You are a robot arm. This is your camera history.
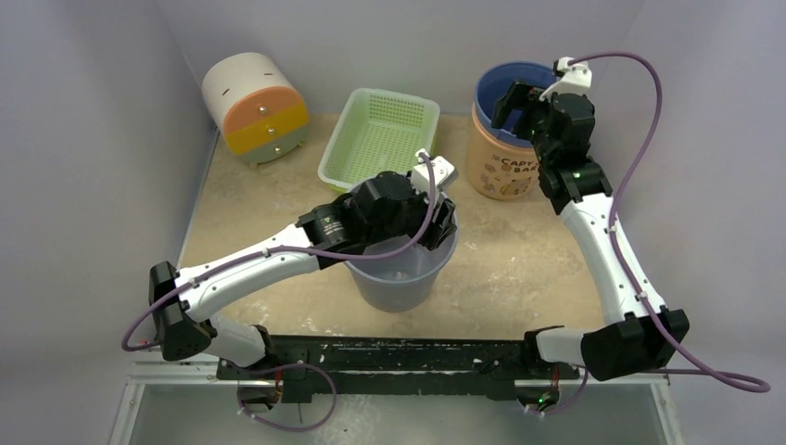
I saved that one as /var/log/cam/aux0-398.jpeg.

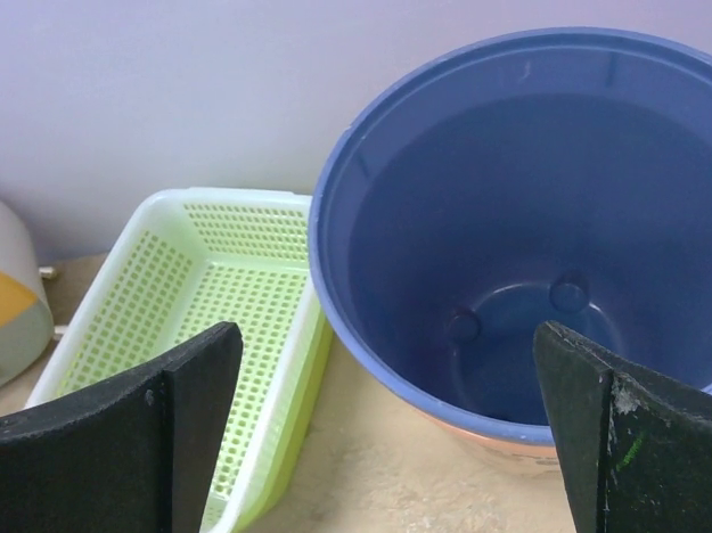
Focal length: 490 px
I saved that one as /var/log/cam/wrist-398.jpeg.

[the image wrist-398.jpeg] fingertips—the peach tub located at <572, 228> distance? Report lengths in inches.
13.2
